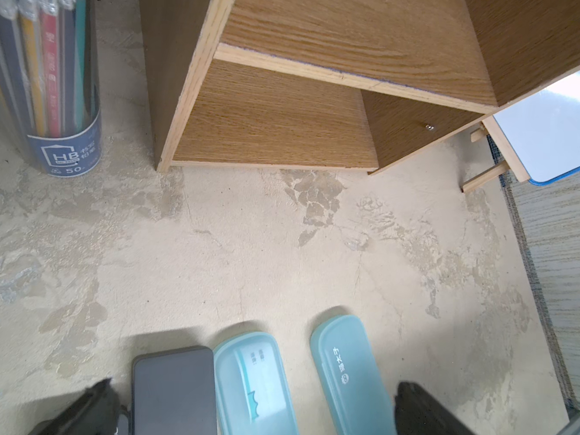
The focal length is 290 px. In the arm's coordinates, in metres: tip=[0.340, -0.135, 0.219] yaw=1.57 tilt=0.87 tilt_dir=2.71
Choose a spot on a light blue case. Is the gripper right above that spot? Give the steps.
Light blue case: pixel (259, 429)
Going straight down, the gripper lands at: (166, 355)
Error right in the picture ≈ 0.093 m
Error up in the picture ≈ -0.066 m
Picture right, in the arm's axes = (cos(yaw), sin(yaw)) = (cos(1.57), sin(1.57)) = (0.001, 1.000)
Picture up, in the arm's axes = (-sin(yaw), cos(yaw)) = (-1.000, 0.001)
Move = error right × picture right + error up × picture up = 0.093 × (0.001, 1.000) + (-0.066) × (-1.000, 0.001) = (0.066, 0.093) m
Target = tip + move = (0.340, -0.135) + (0.066, 0.093) = (0.406, -0.042) m
Length of the move = √(0.066² + 0.093²) = 0.114 m
Lined up (within 0.02 m)? 0.114 ≥ 0.02, so no
